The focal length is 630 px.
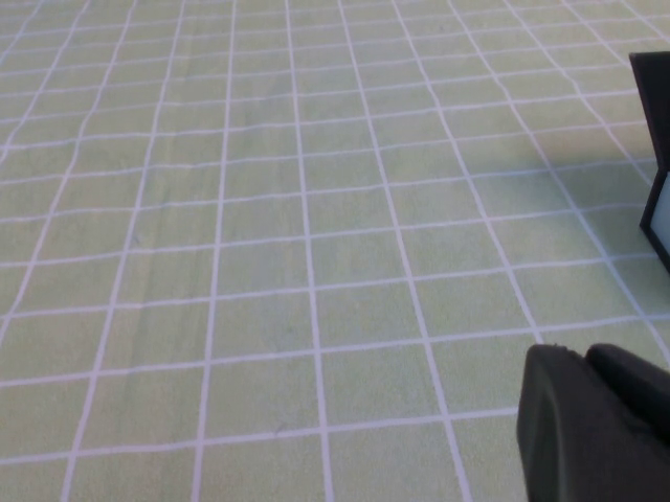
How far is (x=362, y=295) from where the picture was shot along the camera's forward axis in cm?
30.3

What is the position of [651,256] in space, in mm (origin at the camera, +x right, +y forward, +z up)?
(156, 311, 1)

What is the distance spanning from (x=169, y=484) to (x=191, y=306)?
0.299ft

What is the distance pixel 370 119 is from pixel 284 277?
0.513ft

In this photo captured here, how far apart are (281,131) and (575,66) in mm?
220

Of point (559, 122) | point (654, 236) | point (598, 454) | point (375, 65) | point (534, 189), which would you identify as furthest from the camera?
point (375, 65)

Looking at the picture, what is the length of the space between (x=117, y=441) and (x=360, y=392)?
9.8 cm

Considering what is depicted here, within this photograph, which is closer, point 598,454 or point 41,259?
point 598,454

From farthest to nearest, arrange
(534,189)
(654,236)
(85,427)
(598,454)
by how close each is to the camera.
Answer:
1. (534,189)
2. (654,236)
3. (85,427)
4. (598,454)

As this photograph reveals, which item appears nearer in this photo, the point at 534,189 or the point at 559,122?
the point at 534,189

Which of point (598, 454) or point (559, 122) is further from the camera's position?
point (559, 122)

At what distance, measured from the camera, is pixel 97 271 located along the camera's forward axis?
32.6 cm

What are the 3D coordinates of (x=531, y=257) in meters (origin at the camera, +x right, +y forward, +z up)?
(0.100, 0.316, 0.001)

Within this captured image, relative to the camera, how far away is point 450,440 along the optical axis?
24.3cm

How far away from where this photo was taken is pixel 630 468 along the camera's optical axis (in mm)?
73

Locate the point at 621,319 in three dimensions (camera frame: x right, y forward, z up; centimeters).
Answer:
(12.9, 28.3, -2.7)

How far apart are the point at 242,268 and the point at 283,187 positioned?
0.071 meters

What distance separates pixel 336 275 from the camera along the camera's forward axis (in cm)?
31.4

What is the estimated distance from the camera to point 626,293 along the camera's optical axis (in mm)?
294

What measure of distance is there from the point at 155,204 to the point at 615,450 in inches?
12.72

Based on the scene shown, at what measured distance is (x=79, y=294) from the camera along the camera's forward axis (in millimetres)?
314

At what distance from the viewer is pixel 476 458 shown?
0.237m

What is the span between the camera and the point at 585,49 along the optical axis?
47.8 centimetres
